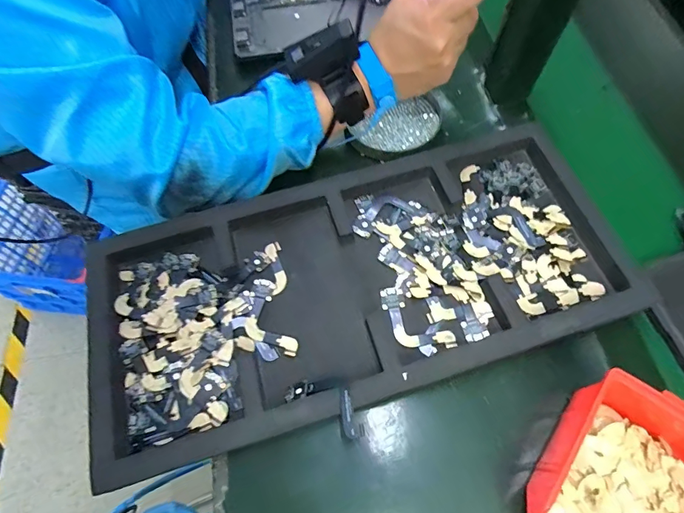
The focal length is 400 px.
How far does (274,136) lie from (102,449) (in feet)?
0.960

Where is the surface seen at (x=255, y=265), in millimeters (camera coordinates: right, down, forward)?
(-84, 9, 394)

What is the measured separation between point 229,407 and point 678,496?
348 millimetres

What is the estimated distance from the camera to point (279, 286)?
0.388 m

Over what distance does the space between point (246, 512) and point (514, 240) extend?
33.5 centimetres

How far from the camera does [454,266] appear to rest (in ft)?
1.256

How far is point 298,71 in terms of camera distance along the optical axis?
382mm

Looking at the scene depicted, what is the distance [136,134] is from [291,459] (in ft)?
1.034

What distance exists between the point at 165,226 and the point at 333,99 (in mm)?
209

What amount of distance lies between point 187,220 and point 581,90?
496 millimetres

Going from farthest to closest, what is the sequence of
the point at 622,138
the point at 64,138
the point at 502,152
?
the point at 622,138, the point at 502,152, the point at 64,138

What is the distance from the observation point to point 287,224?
0.429 metres

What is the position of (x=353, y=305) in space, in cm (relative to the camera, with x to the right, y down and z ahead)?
(1.1, 4.6, 37.3)

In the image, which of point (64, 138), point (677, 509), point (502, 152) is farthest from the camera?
point (502, 152)

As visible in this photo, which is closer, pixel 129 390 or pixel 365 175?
pixel 129 390

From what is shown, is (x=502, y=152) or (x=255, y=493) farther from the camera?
(x=502, y=152)

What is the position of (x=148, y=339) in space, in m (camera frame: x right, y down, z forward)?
(-0.172, 0.073, 0.360)

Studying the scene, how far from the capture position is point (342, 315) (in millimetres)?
369

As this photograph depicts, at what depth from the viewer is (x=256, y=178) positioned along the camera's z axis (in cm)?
41.0

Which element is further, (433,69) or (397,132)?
(397,132)

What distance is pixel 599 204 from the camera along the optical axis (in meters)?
0.561

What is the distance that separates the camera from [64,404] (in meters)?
1.012

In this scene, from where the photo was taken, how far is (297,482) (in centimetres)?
33.6
